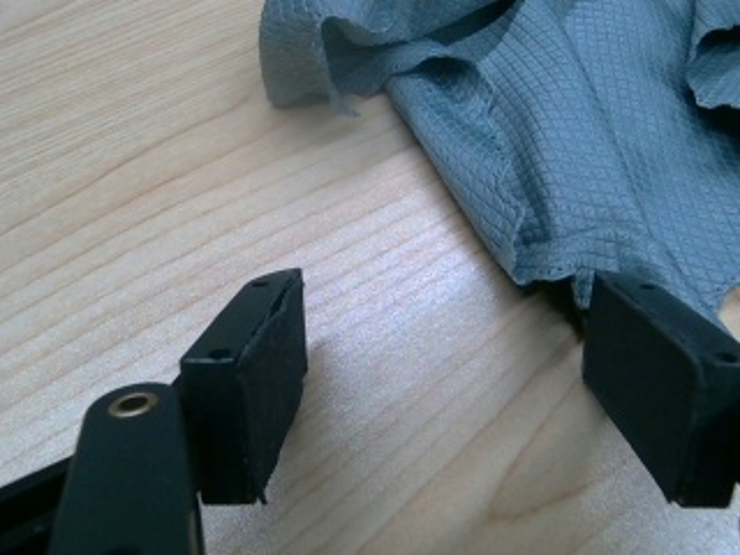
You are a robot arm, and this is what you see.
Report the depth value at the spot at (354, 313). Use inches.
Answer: 4.5 inches
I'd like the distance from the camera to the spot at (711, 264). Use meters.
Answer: 0.111 meters
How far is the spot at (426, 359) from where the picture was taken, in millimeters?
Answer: 107 millimeters
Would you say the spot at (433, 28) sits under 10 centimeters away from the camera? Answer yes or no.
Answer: no
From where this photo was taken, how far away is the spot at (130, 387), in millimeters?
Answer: 69 millimeters
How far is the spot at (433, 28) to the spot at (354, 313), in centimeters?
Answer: 9.2 centimeters
